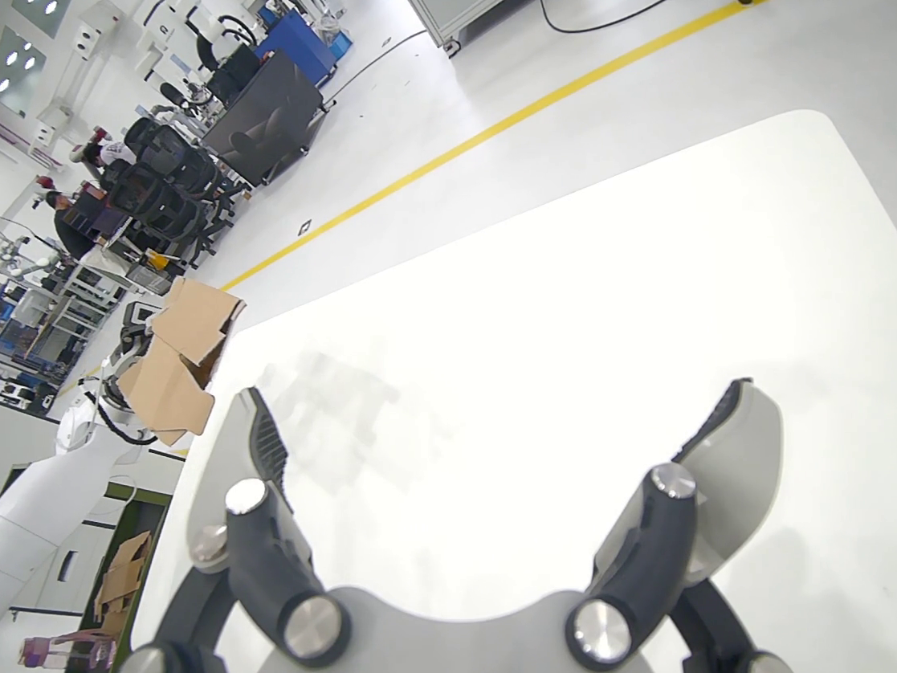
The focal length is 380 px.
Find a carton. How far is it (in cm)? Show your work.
Location: (166, 385)
Endpoints: (152, 430), (206, 286)
Size in the image = sqrt((206 - 152)**2 + (430 - 286)**2) = 154 px
Physical size ~ 15.8 cm
Distance = focal length * physical size / size in the image = 380 * 15.8 / 154 = 39.0 cm
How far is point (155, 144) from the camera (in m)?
2.754
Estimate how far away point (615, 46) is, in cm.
164.9
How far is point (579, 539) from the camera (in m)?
0.295
